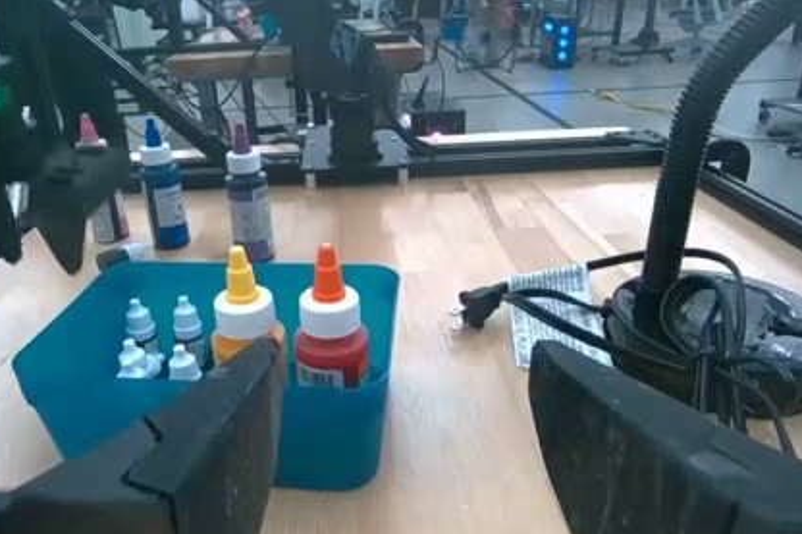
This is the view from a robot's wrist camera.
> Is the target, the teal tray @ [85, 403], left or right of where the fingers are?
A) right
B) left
B)
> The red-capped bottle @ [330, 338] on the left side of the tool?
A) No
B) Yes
B)
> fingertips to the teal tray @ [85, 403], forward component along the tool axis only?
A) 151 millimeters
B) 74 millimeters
A)
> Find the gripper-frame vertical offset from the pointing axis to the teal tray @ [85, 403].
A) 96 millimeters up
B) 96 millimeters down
B)
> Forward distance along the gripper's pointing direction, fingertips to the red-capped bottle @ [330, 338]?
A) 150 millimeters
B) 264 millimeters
A)
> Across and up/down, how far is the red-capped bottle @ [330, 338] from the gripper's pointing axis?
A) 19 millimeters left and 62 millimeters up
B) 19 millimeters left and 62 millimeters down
B)
